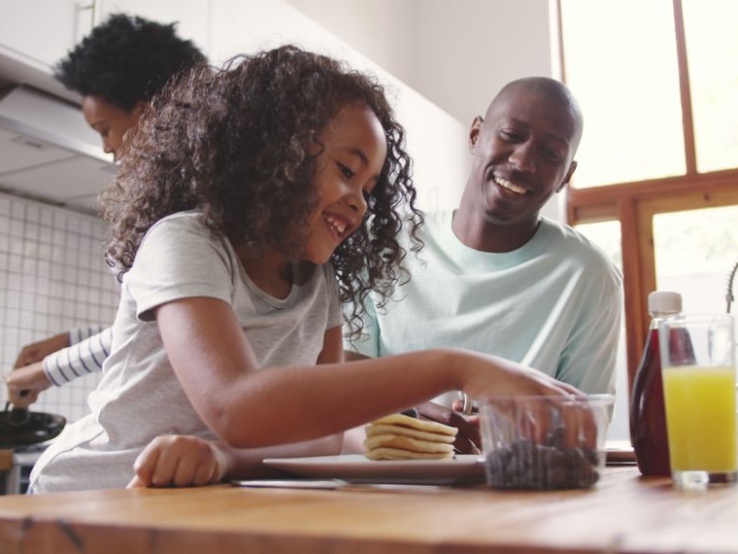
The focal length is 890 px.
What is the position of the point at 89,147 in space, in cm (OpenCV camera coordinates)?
(-74, -34, 235)

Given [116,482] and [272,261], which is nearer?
[116,482]

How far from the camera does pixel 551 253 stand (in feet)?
5.90

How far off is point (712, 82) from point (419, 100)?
54.2 inches

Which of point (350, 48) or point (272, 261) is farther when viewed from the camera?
point (350, 48)

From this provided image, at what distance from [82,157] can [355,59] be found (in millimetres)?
1489

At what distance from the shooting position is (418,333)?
1.78 meters

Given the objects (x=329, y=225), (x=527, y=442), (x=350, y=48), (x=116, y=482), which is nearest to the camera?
(x=527, y=442)

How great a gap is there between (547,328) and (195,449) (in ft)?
3.54

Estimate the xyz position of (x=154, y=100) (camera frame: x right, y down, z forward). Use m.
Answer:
(-0.35, -0.29, 1.46)

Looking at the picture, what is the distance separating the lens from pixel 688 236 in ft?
13.2

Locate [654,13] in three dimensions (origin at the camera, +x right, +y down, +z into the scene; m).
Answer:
(1.38, -1.27, 4.31)

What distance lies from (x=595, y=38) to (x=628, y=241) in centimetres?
106

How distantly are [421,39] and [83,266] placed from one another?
8.14 ft

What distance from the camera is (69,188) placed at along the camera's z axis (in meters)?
2.69

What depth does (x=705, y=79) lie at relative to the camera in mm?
4111

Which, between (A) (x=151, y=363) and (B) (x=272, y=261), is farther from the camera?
(B) (x=272, y=261)

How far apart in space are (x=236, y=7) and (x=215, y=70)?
1739 mm

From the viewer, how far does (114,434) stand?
3.23ft

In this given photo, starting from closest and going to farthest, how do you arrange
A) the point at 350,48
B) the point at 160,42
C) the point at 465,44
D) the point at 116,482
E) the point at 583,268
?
the point at 116,482 < the point at 583,268 < the point at 160,42 < the point at 350,48 < the point at 465,44

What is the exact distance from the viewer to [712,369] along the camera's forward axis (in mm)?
737

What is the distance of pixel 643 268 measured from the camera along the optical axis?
4018mm

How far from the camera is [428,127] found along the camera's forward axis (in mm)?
3937
